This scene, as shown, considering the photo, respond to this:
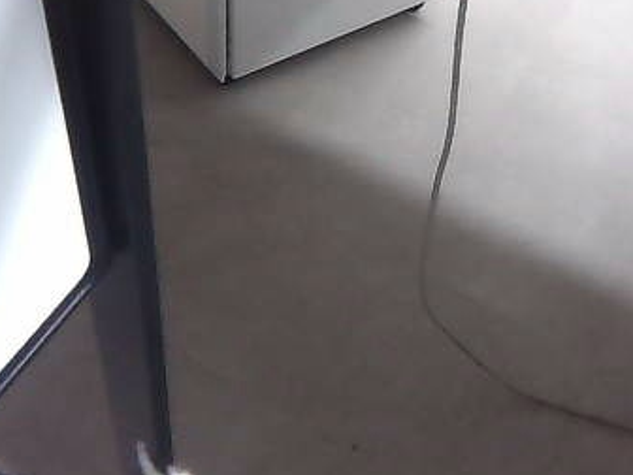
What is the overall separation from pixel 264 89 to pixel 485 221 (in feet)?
1.438

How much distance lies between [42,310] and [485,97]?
3.887 feet

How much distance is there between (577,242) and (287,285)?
441mm

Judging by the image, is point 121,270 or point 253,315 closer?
point 121,270

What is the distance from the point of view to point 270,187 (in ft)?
4.294

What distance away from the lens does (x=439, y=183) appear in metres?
1.342

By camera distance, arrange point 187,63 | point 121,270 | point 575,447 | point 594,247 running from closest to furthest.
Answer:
point 121,270
point 575,447
point 594,247
point 187,63

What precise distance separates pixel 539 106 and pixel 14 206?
1247 mm

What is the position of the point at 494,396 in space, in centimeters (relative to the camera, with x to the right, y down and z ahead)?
(22.8, 20.3, 112.0)

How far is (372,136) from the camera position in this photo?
4.577ft

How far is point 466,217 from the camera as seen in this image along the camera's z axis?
1304mm

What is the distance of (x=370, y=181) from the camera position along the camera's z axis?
4.377 feet

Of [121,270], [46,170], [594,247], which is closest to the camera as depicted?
[46,170]

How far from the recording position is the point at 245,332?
1.146m

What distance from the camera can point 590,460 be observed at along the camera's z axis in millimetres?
1079

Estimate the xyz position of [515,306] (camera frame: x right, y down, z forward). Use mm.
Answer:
(277, 95, 1208)

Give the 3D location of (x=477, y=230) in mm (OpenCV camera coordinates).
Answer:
(241, -10, 1290)

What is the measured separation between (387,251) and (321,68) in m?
0.410

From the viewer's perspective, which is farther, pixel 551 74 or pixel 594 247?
pixel 551 74

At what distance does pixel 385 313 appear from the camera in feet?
3.886

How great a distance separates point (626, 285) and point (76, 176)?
102.4cm

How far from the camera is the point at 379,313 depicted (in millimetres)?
1184

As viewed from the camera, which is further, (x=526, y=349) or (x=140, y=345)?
(x=526, y=349)
